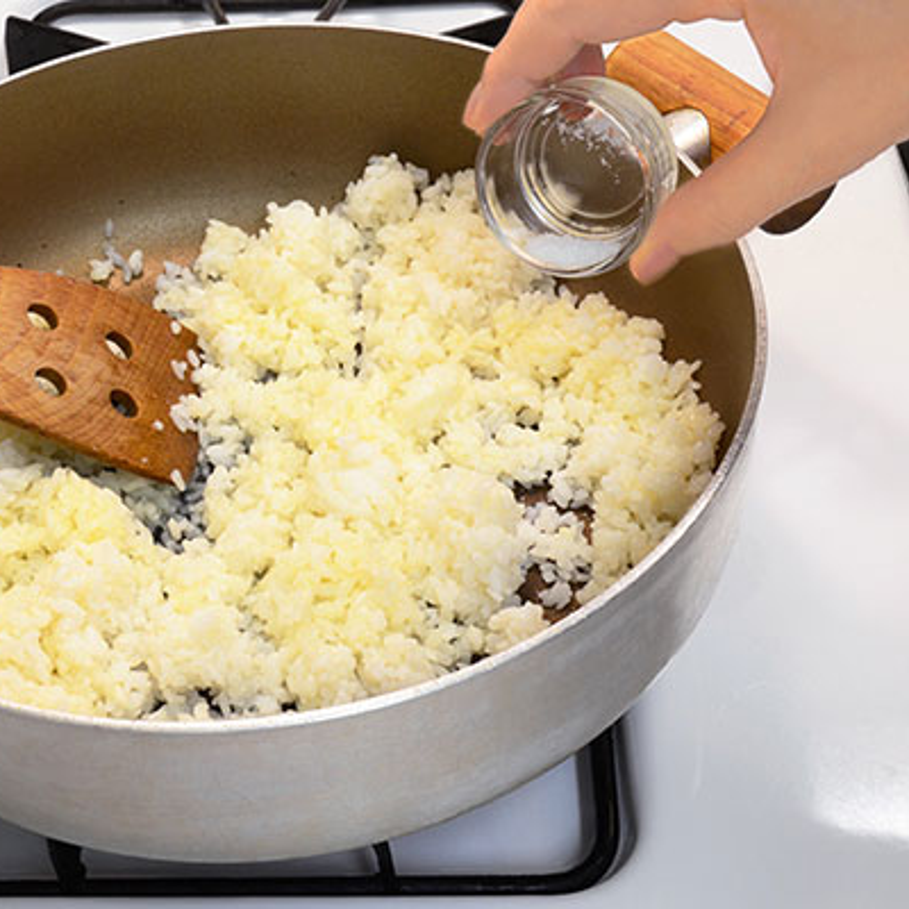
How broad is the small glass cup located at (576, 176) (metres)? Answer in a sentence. Width-wise, the small glass cup located at (576, 176) comes in at 0.051 metres.
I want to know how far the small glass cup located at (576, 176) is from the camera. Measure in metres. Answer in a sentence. The camera is separated from the small glass cup located at (576, 176) by 0.635 metres.
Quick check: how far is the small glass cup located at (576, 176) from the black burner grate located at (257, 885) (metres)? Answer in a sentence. Between the small glass cup located at (576, 176) and the black burner grate located at (257, 885), the distance is 0.221 metres.
